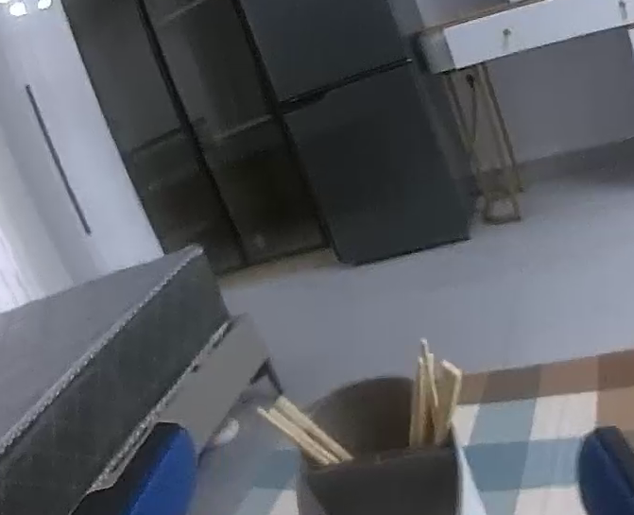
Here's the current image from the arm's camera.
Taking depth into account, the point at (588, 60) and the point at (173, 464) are 230 cm apart.
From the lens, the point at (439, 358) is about 134 cm away.
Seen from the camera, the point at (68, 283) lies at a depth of 278 cm.
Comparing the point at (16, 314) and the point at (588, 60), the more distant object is the point at (588, 60).
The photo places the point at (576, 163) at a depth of 213 cm.
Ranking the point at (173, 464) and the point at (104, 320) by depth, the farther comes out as the point at (104, 320).
